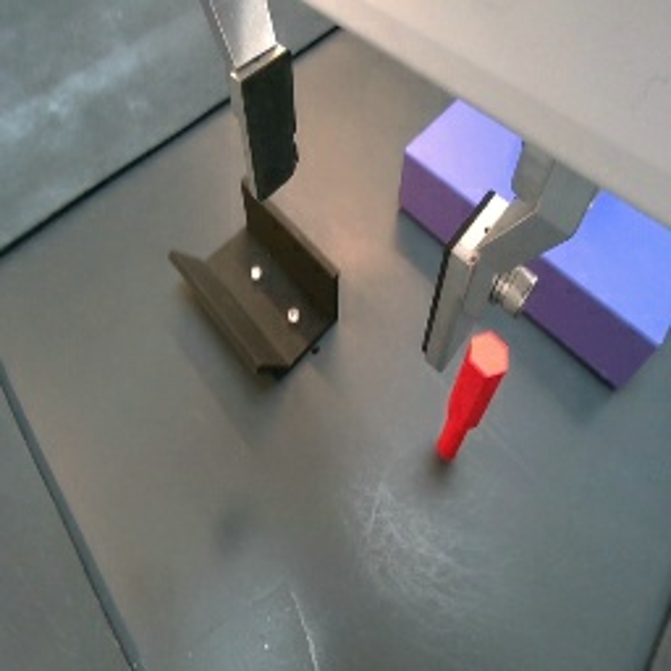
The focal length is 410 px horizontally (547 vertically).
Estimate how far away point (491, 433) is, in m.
0.31
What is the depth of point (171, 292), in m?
0.37
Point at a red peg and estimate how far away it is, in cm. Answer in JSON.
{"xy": [470, 397], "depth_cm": 24.0}
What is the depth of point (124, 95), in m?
0.44
